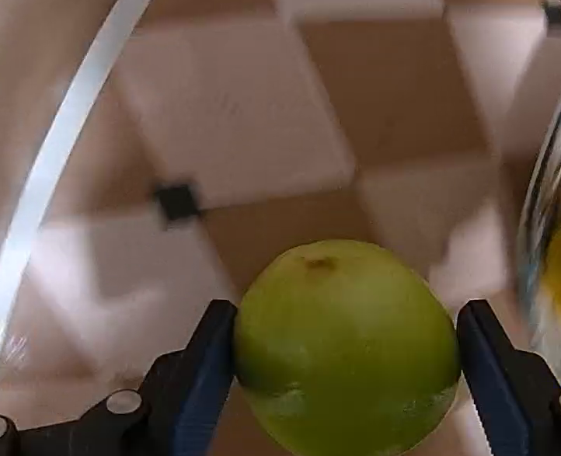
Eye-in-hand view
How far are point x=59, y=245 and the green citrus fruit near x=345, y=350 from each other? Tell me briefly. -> About 83 millimeters apart.
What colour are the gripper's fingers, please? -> The gripper's fingers are black or very dark, with a bluish tint.
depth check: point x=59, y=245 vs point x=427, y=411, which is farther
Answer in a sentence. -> Point x=59, y=245 is the farther one.
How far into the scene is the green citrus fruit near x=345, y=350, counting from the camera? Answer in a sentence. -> That's 93 millimeters.
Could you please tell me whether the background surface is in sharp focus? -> No, the background surface looks blurry.
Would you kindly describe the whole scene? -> A round green fruit is held between two dark gripper fingers above a surface with a checkered pattern of brown and pale pinkish squares. A pale strip curves along the left side, and at the right edge part of a clear, shiny-rimmed object is visible with something yellow in it.
